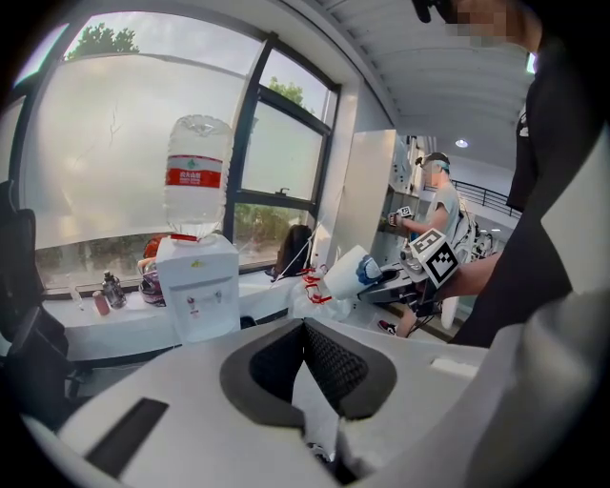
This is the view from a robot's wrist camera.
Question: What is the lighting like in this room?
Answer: Bright daylight from the windows, plus ceiling lights.

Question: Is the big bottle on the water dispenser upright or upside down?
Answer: The bottle is upside down, with its neck set into the top of the dispenser.

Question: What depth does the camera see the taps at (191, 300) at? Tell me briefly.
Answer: Close to 470 mm.

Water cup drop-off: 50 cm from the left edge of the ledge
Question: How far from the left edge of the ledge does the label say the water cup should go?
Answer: The label says it should go 50 cm from the left edge of the ledge.

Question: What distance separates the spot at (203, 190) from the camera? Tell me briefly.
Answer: Depth: 416 mm.

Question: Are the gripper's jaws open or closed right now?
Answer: The gripper is open, with a gap between its two dark jaws.

